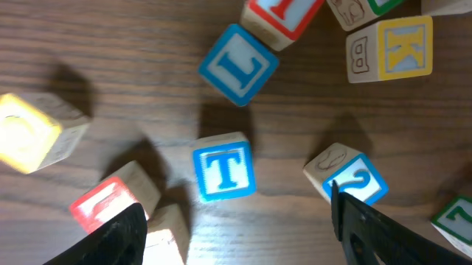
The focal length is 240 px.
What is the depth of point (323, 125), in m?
0.158
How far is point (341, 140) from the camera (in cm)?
16.0
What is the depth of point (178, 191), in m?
0.157
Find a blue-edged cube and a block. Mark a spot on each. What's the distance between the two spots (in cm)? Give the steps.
Blue-edged cube: pixel (222, 151), depth ≈ 12.5 cm
Block: pixel (240, 63), depth ≈ 11.8 cm
Gap across the image ≈ 4.5 cm
Depth gap = 12.5 − 11.8 = 0.7 cm
Total distance = √(gap across the image² + depth gap²) = √(4.5² + 0.7²) = 4.6 cm
